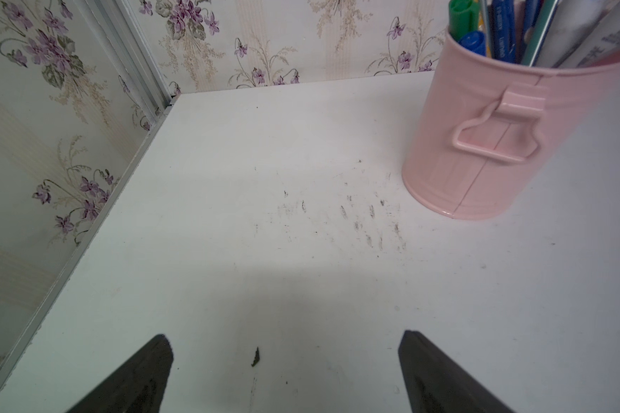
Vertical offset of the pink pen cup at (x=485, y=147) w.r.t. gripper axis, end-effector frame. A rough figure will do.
Up 5 cm

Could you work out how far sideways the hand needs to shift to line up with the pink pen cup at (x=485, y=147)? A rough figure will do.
Right 12 cm

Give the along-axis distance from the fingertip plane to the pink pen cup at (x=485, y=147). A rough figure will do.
~9 cm

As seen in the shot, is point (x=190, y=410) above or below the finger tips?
Below

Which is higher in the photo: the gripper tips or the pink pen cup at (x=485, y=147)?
The pink pen cup at (x=485, y=147)

